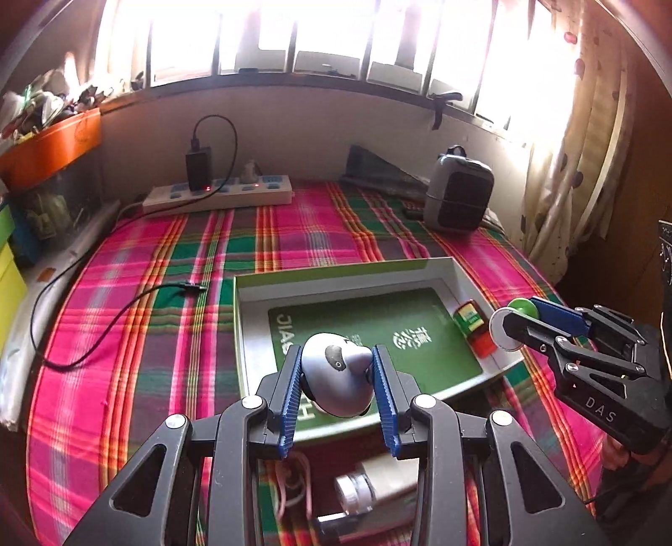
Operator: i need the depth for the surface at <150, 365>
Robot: The camera is separated from the surface at <150, 365> by 0.177 meters.
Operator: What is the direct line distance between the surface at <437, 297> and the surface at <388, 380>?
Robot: The segment joining the surface at <437, 297> and the surface at <388, 380> has a length of 0.220 meters.
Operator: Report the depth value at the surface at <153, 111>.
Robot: The surface at <153, 111> appears at a camera distance of 0.308 meters.
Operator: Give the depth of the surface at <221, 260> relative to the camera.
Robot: The z-distance from the camera to the surface at <221, 260> is 0.284 meters.
